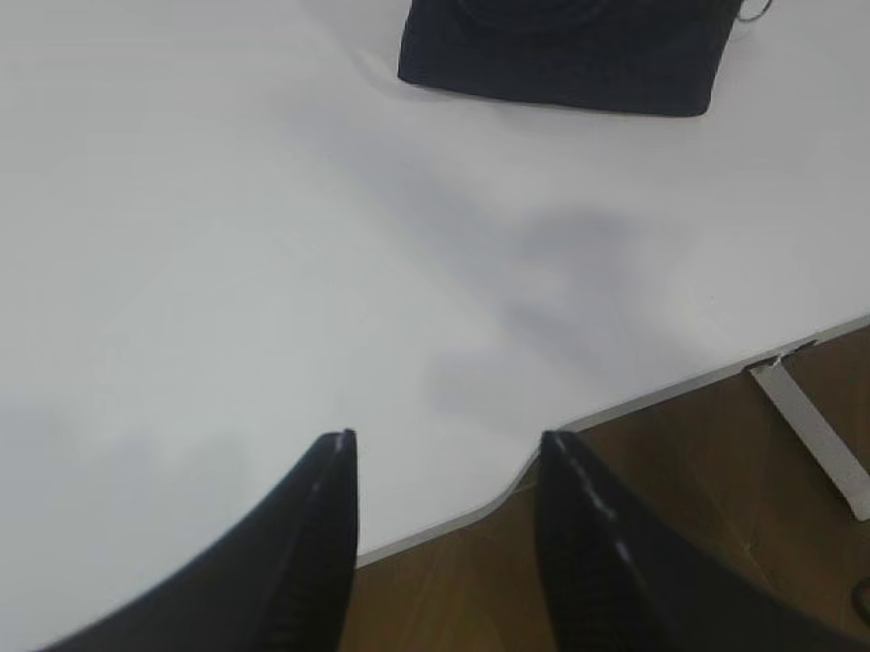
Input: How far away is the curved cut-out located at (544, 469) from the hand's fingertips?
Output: I'd put it at 2.0 cm.
